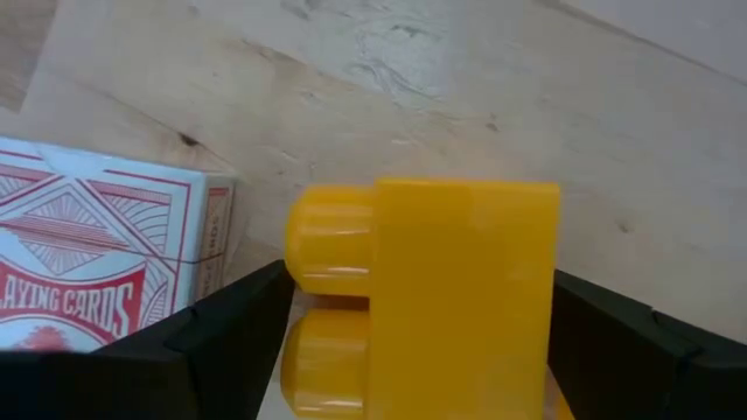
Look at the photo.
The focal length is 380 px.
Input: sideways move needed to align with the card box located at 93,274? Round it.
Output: From here, 3 in left.
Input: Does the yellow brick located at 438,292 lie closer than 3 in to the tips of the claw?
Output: yes
